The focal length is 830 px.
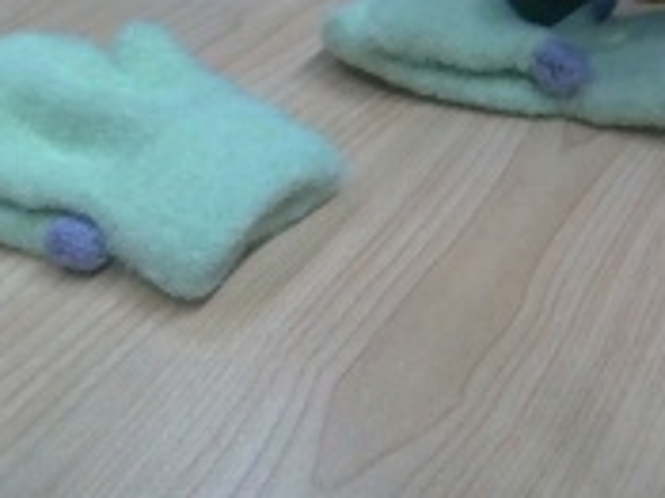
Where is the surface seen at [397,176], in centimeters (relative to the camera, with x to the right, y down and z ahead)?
(1.7, -2.0, 22.4)

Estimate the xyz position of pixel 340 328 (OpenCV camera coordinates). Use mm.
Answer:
(1, 17, 181)

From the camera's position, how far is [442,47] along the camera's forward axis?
245 mm

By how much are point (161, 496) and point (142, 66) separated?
133 mm

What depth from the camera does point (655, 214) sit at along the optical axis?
8.36 inches

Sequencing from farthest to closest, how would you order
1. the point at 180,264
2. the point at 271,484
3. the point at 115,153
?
the point at 115,153
the point at 180,264
the point at 271,484

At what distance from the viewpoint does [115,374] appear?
0.559 feet

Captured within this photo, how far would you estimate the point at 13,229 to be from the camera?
198mm

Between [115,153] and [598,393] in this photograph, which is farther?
[115,153]

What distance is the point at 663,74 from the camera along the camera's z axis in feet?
0.767

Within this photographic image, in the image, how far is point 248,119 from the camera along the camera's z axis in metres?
0.212

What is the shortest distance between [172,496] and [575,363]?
0.278 feet

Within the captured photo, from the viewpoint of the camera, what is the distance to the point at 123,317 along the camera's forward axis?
183 mm

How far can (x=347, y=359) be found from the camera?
0.174 metres

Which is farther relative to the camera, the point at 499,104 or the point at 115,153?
the point at 499,104

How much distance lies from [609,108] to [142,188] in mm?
135

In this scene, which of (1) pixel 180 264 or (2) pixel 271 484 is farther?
(1) pixel 180 264

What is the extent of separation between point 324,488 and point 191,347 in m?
0.043

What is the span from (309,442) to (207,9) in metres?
0.200

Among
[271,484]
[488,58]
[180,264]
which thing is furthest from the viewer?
[488,58]

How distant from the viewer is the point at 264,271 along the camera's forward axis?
19.5 cm

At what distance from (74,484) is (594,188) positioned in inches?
5.81

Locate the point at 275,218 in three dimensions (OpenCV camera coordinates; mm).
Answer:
(-14, -8, 201)
